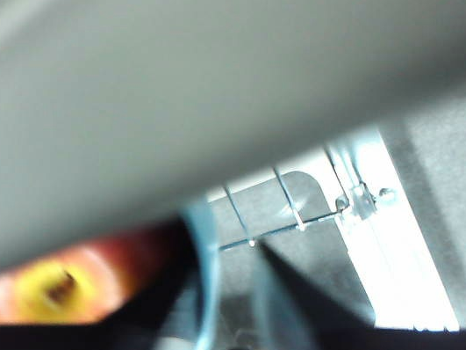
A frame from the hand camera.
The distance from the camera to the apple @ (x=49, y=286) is 95 mm.
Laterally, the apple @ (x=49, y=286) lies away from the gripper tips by 43 mm to the left.
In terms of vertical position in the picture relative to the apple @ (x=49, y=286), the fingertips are further up.
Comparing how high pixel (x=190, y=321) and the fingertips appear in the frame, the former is lower.
